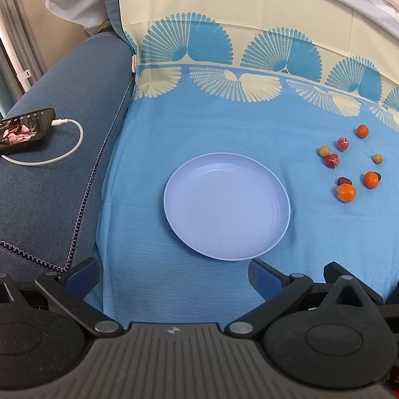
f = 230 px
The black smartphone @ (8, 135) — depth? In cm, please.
21.4cm
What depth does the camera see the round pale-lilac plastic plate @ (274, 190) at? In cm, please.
36.4cm
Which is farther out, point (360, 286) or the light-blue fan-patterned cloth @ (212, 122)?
the light-blue fan-patterned cloth @ (212, 122)
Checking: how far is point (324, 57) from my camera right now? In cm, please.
53.3cm
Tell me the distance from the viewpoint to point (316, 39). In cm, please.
49.4cm
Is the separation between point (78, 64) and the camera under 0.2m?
nope
